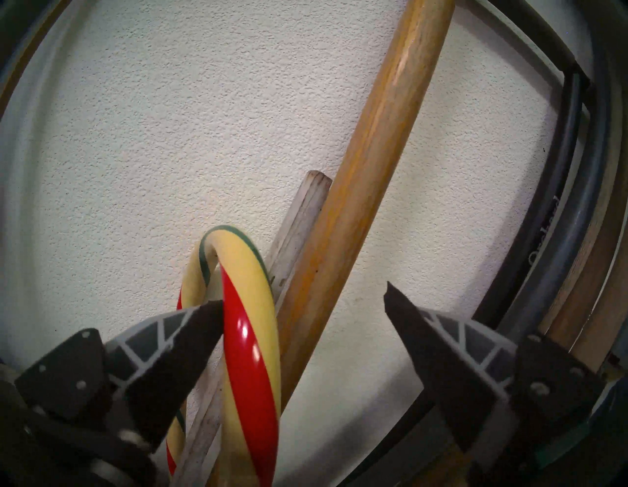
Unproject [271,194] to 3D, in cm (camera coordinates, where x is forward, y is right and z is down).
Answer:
(22.2, -3.6, -4.2)

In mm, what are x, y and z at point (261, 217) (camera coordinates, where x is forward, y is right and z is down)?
(227, -46, -21)

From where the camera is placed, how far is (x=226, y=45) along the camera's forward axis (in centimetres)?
18.6

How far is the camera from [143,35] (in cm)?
17.4

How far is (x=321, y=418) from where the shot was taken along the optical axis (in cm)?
30.0

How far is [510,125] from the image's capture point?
22.0 centimetres

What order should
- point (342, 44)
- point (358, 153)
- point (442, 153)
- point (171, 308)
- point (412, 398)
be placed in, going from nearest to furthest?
point (358, 153), point (342, 44), point (442, 153), point (171, 308), point (412, 398)

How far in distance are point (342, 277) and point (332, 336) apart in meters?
0.142

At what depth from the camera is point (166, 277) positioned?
0.771 feet

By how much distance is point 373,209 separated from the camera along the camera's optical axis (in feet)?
0.481

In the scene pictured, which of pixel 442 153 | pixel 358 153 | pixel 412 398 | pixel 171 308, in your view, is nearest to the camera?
pixel 358 153

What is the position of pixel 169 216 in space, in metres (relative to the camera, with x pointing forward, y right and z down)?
(0.220, -0.135, -0.022)

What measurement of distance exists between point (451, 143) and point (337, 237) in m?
0.173

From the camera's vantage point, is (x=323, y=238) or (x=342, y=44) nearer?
(x=323, y=238)

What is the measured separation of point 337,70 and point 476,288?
0.916ft

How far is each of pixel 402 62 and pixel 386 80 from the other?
0.015m

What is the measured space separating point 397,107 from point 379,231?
0.417 feet

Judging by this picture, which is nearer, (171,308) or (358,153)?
(358,153)

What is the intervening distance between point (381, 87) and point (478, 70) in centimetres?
16.6

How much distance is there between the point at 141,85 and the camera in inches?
7.36

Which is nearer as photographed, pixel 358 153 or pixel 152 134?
pixel 358 153

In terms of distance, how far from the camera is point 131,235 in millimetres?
221

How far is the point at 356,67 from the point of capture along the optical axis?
0.654 feet
